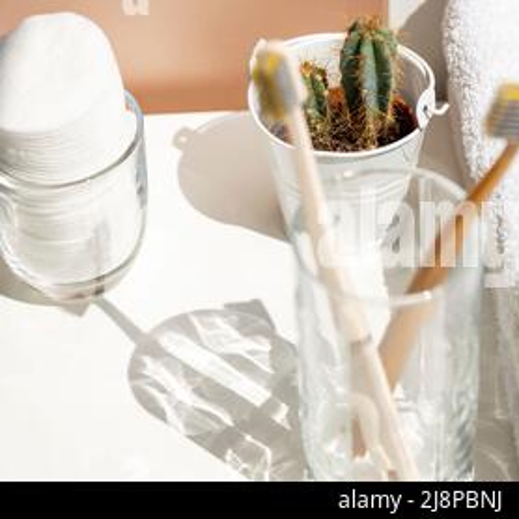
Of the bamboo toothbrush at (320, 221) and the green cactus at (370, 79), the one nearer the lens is the bamboo toothbrush.
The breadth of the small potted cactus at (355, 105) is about 0.081 m.
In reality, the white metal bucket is 0.080 m wide.
